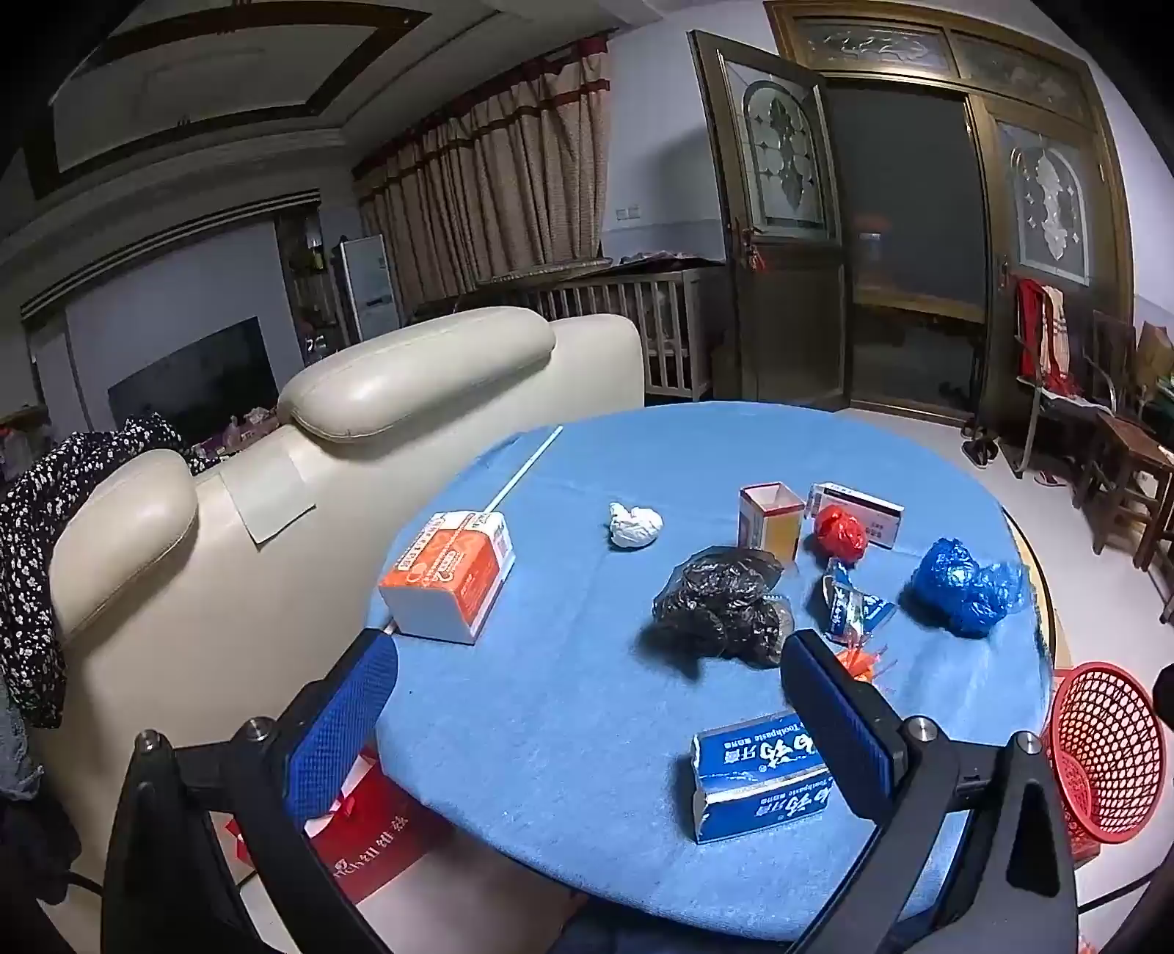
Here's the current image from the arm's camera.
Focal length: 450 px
Operator: Where would the long white straw be in the camera's coordinate system (x right, y down, z forward)? Give x, y, z in inches.
Robot: (-2.3, -5.6, 35.2)
